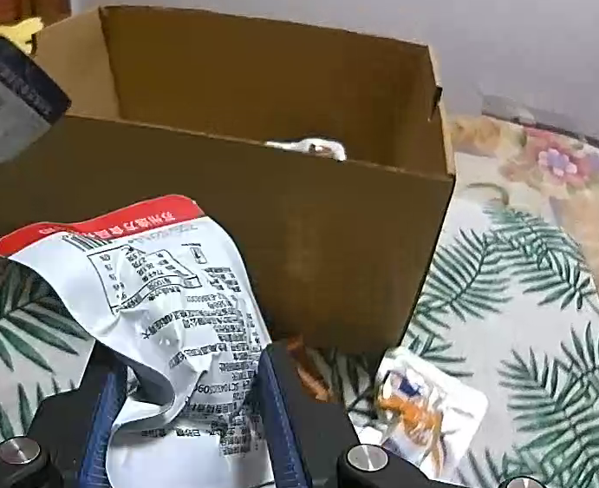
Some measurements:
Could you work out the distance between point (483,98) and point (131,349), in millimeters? Best guess: 2127 mm.
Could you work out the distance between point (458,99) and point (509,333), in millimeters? Best guess: 1862 mm.
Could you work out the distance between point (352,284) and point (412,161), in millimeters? Best guess: 128 mm.
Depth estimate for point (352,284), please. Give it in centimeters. Around 27.0 cm.
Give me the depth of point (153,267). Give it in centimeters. About 12.2 cm.
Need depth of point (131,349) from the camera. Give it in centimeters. Point (131,349) sits about 10.5 cm away.
